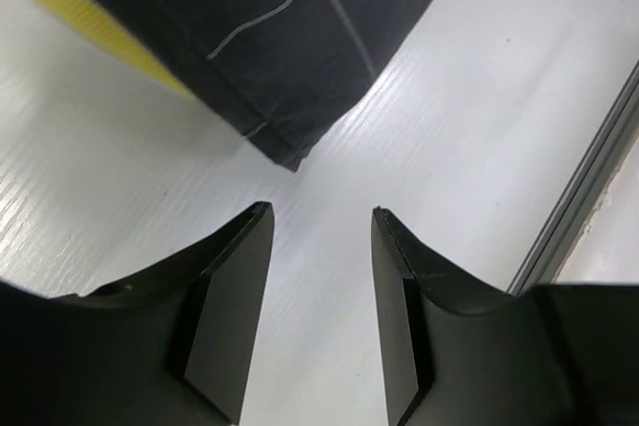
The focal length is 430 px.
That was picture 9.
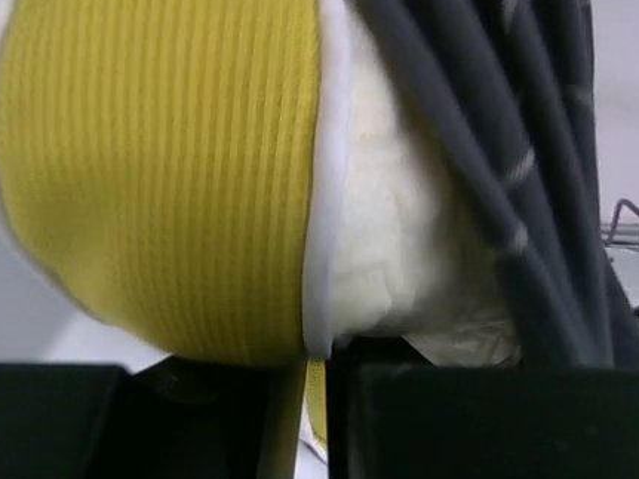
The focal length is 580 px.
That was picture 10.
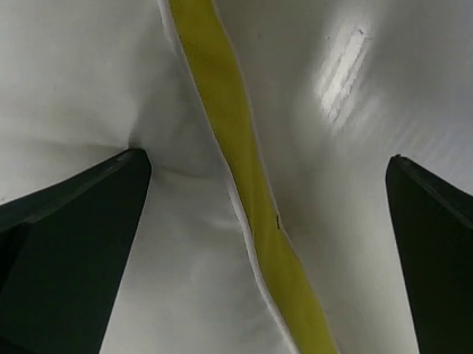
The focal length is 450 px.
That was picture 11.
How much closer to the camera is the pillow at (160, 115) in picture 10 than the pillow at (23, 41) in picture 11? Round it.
7 cm
